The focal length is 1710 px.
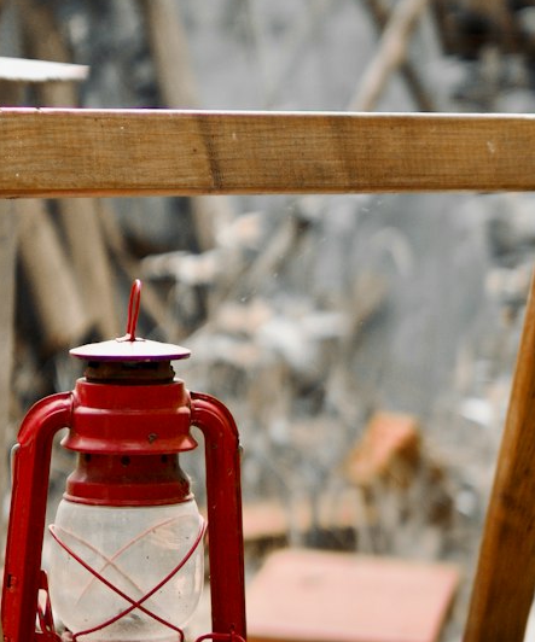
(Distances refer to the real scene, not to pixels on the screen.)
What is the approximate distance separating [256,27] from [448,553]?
1.08 metres

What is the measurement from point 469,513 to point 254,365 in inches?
20.8

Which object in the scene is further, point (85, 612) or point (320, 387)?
point (320, 387)

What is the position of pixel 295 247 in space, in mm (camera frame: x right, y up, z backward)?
(53, 139, -3285)

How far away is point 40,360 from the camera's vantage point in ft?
9.40

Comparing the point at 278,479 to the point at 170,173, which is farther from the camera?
the point at 278,479

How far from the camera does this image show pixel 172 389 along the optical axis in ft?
5.10

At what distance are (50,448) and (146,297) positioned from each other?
1.57m

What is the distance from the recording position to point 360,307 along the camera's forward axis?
3.32m

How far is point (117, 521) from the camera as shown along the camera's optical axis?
1.55 m

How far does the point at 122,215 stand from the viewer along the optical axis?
305 cm

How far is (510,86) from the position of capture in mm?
3495

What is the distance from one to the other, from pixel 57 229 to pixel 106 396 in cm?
142

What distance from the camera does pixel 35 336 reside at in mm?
2853

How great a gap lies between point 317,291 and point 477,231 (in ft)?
1.19

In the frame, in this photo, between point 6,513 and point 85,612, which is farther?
point 6,513

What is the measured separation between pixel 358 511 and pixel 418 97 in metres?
0.84

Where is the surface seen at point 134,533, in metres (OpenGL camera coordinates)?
(-0.12, -0.19, -1.55)

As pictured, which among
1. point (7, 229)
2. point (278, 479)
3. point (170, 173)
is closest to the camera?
point (170, 173)

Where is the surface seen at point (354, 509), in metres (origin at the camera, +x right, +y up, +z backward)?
(0.17, -0.36, -3.25)

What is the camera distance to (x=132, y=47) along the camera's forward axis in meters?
3.07

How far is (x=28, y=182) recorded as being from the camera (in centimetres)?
138

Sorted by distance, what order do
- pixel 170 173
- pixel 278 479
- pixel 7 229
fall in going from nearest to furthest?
1. pixel 170 173
2. pixel 7 229
3. pixel 278 479
